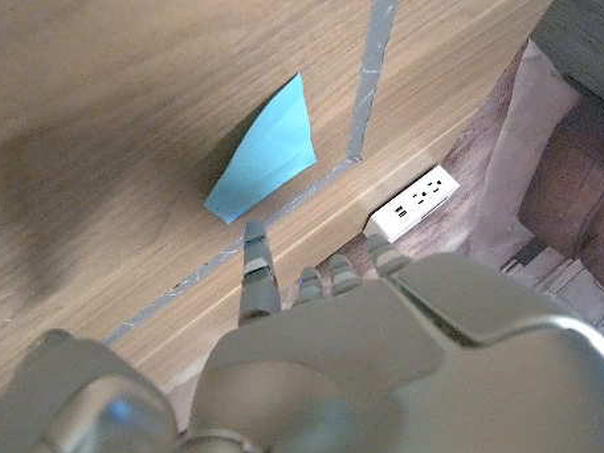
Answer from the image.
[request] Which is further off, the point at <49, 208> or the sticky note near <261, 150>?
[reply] sticky note near <261, 150>
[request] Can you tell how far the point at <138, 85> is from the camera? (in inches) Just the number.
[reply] 3.9
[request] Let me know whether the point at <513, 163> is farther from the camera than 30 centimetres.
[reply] Yes.
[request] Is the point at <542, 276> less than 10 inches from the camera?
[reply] No.
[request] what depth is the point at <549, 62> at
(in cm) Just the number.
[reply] 54.0
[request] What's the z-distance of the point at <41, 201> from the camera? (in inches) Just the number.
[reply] 4.2
